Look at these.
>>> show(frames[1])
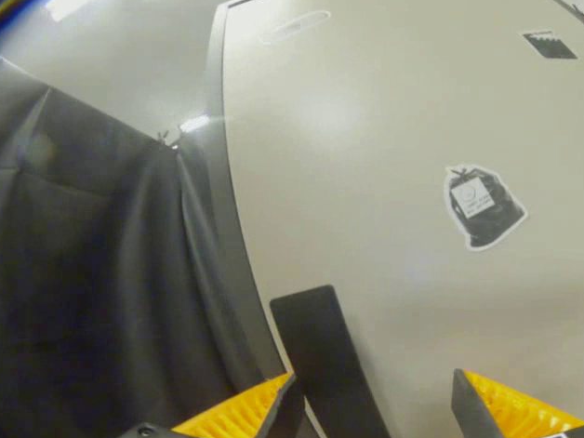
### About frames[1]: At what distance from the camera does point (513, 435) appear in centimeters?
approximately 5.5 cm

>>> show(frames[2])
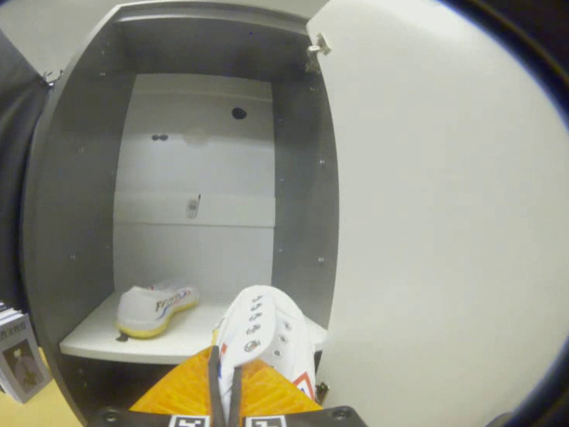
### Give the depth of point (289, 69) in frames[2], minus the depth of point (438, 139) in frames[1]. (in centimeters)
30.5 cm

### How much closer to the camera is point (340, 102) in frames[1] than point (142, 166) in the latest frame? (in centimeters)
24.9 cm

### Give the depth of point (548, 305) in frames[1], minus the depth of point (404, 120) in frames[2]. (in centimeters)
-8.4 cm

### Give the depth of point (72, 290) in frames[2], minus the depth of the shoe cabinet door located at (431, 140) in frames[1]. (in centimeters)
3.7 cm

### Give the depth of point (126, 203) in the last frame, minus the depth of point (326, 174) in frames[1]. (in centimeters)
23.7 cm

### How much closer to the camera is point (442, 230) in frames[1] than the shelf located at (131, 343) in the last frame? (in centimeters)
3.8 cm

